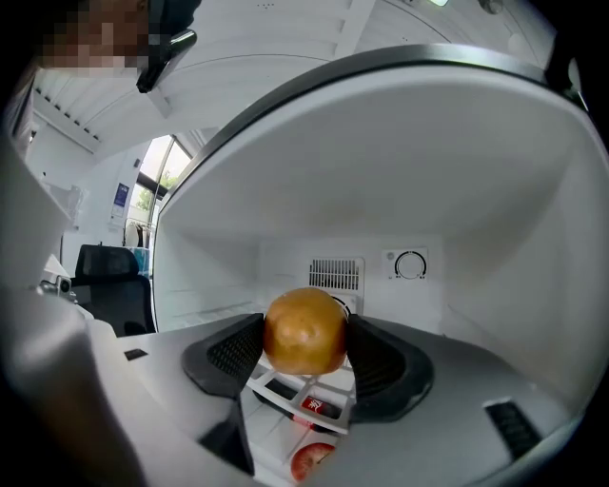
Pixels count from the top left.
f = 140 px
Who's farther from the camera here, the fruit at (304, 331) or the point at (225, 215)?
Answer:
The point at (225, 215).
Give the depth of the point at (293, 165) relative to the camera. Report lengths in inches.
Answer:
2.5 in.
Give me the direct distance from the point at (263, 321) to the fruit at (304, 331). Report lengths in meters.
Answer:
0.033 m.
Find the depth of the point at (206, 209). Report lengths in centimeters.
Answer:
12.1 cm.
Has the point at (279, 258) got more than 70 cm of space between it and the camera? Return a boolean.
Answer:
False
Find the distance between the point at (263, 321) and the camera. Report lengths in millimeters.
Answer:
92 mm.
